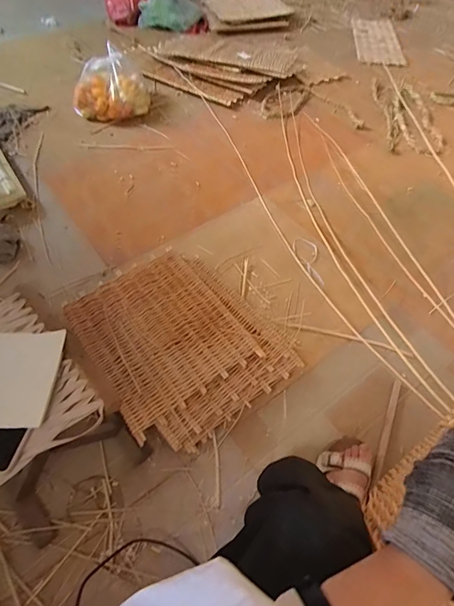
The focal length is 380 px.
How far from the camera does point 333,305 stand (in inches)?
39.82

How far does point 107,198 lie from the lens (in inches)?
48.84

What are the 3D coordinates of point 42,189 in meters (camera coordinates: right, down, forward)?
(-0.605, -0.374, 1.249)

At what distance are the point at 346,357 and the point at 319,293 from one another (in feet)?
0.625

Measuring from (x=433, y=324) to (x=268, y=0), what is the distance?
196.7 cm

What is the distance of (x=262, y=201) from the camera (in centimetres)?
126.0

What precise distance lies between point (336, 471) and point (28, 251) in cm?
98.0

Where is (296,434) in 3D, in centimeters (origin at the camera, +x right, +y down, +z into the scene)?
(15.6, 29.4, 84.6)

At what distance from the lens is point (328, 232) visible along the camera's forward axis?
117.7cm

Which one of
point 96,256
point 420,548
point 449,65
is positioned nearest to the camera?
point 420,548

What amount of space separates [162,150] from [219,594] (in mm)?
1370

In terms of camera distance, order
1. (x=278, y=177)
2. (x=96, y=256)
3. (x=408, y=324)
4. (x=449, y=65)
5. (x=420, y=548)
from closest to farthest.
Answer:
(x=420, y=548) → (x=408, y=324) → (x=96, y=256) → (x=278, y=177) → (x=449, y=65)

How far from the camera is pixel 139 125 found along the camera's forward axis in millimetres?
1466

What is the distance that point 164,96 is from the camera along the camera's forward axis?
157.0cm

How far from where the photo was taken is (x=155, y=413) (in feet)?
2.636

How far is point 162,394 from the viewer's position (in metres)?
0.823

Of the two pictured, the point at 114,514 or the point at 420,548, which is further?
the point at 114,514

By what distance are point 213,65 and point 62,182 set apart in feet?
2.760

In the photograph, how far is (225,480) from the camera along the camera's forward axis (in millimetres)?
786

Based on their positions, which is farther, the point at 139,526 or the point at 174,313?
the point at 174,313

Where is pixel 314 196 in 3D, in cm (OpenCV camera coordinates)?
(29.8, -35.9, 127.4)

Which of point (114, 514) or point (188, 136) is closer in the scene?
point (114, 514)

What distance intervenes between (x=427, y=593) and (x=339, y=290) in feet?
2.825
